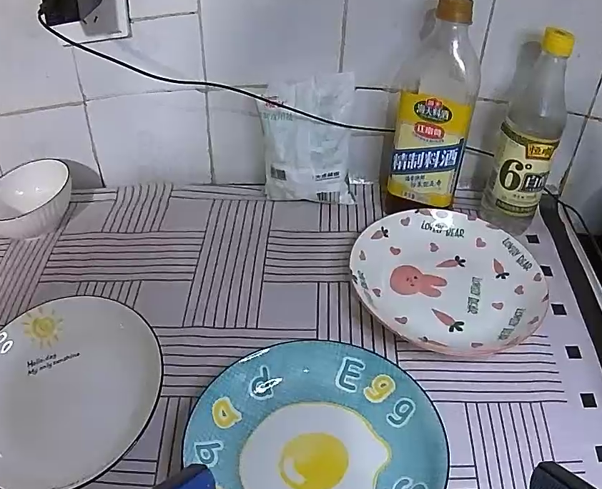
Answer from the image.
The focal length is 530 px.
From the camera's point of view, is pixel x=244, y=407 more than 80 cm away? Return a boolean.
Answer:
False
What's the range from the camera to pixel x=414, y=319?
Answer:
48.1 cm.
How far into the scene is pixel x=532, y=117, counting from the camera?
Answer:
49.3 cm.
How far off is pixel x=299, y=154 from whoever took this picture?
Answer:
56.7 cm.
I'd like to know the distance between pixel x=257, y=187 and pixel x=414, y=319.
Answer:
26.3 cm.
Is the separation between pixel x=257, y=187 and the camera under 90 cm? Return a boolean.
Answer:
True
